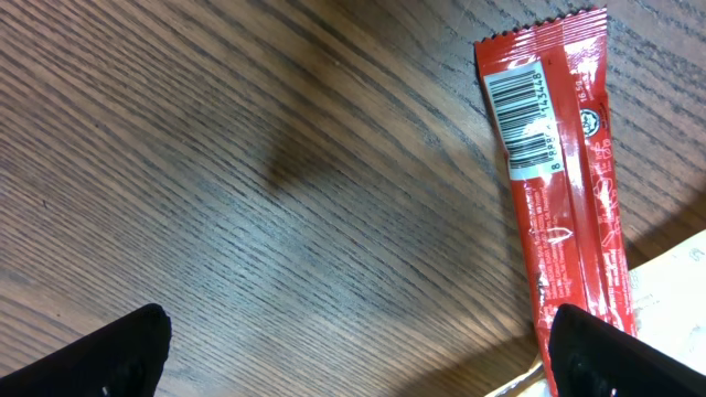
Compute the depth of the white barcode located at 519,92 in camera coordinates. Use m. It's about 0.103 metres away.
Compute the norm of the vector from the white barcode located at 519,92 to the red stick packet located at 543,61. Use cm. I get 1.0 centimetres.
